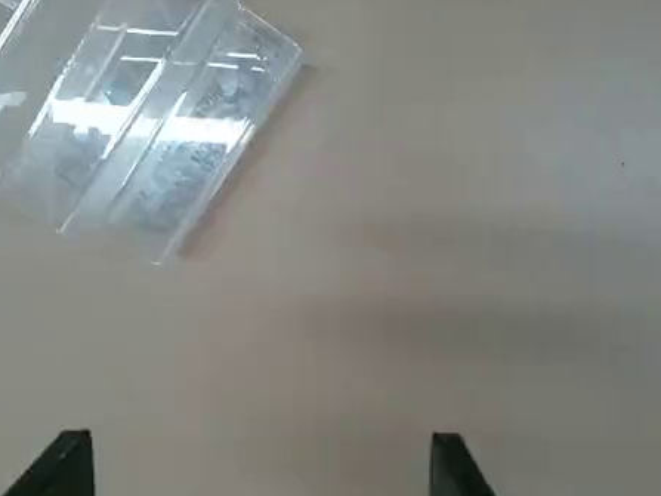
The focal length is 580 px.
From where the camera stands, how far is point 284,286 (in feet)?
1.952

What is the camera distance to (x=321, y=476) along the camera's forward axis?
62.3cm

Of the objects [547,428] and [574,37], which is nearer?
[574,37]

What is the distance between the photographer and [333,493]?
62.7 centimetres

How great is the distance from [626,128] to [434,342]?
11.45 inches

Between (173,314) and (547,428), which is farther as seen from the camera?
(547,428)

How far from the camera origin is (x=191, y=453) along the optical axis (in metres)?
0.612

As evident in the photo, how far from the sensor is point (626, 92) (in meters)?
0.590

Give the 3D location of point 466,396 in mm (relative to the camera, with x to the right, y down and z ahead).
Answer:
(145, 159, 621)

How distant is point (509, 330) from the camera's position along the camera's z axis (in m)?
0.615

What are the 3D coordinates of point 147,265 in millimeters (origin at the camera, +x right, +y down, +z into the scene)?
(-190, 19, 584)

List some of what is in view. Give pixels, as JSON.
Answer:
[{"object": "holder", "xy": [93, 131]}]

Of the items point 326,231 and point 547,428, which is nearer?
point 326,231

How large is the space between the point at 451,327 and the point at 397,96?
0.244 meters

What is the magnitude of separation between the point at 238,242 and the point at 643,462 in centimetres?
50.2

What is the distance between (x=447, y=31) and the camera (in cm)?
57.2

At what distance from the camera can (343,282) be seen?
59.8 cm

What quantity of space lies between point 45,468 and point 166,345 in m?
0.500
